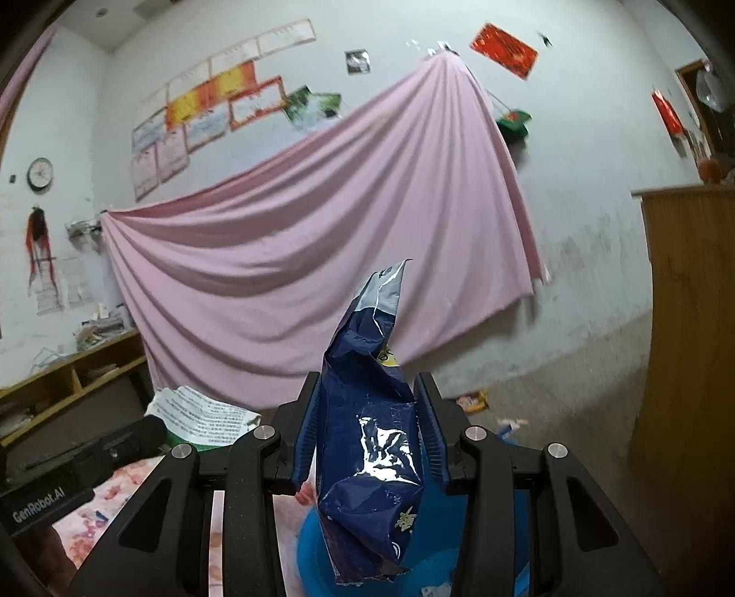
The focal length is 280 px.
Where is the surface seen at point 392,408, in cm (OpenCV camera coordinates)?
(1.1, 3.9, 10.2)

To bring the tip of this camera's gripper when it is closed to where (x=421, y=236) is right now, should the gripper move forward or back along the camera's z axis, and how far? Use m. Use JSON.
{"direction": "forward", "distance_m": 0.839}

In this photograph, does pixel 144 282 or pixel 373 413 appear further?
pixel 144 282

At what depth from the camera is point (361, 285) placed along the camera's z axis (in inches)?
39.97

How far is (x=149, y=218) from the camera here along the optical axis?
96.3 cm

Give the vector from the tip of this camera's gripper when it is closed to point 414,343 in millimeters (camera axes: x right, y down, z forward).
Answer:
(180, 100, 886)

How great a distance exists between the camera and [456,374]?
43.98 inches

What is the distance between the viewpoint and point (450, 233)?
0.954m

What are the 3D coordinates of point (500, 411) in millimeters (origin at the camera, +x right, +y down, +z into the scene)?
(521, 403, 940)

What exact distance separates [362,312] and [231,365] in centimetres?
107.7

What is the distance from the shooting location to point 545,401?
2.866ft

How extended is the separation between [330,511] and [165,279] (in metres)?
1.282

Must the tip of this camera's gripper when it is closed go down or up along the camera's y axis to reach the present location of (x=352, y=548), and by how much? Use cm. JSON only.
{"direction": "down", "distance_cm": 4.9}

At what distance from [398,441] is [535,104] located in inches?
58.66

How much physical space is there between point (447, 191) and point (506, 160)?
0.932ft

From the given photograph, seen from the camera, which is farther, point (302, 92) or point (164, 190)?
point (164, 190)

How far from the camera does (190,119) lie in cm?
94.5

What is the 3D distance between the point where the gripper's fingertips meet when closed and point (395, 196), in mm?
946

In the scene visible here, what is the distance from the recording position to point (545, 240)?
99.9 cm

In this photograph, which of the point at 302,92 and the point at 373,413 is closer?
the point at 373,413

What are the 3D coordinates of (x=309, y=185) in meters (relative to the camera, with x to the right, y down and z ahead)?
(-0.201, -0.441, 0.954)

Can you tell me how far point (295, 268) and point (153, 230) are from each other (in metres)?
0.722

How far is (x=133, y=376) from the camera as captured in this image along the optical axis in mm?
1151

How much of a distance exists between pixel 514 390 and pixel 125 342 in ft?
5.719

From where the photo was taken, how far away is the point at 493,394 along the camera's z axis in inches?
41.58
